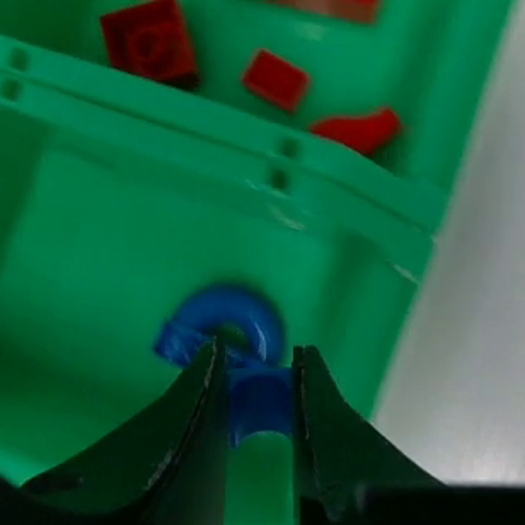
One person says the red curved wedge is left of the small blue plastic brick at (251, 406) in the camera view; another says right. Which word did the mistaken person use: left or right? left
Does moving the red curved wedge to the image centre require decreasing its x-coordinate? yes
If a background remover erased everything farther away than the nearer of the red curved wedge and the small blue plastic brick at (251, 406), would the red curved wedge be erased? yes
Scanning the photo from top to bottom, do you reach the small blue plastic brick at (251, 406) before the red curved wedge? no
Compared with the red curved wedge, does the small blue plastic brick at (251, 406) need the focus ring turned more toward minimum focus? yes
